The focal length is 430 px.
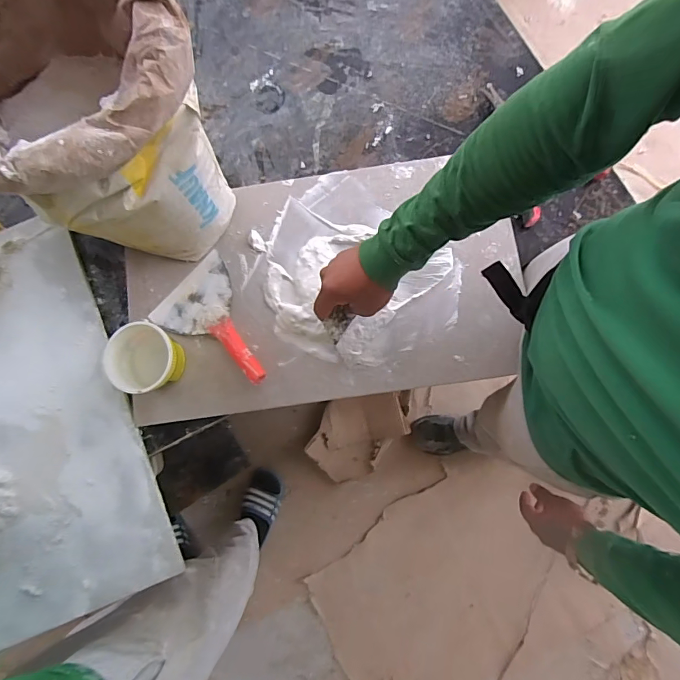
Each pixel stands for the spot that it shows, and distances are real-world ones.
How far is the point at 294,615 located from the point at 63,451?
3.266ft

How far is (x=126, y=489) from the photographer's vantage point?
62.0 centimetres

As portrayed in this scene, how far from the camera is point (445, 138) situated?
2.251ft

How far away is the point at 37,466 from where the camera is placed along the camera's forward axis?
0.62m

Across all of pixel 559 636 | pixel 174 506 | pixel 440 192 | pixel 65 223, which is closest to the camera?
pixel 440 192

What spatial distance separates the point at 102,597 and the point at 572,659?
1365mm

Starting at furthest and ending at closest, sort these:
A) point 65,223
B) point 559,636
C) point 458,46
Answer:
1. point 559,636
2. point 458,46
3. point 65,223

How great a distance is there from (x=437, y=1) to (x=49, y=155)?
672 mm

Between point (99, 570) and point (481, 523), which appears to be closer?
point (99, 570)

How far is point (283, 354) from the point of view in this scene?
2.089ft

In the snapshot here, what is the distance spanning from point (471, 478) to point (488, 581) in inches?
12.55

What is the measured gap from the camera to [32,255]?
680mm

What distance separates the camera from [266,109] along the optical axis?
2.346 feet

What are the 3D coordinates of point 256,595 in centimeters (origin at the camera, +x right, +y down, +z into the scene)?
(-24.9, 75.9, 128.0)

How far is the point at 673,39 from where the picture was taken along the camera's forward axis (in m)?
0.26

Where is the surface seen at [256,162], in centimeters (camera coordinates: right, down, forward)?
(-13.6, -28.9, 70.2)

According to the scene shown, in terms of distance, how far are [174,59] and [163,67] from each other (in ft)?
0.05

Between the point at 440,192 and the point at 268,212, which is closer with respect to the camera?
the point at 440,192

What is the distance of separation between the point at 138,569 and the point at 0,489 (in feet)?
0.74

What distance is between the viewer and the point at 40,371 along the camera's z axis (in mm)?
646

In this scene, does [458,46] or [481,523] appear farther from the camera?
[481,523]

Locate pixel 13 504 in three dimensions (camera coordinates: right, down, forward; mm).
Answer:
(-460, 232, 606)

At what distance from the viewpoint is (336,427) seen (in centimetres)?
136.1
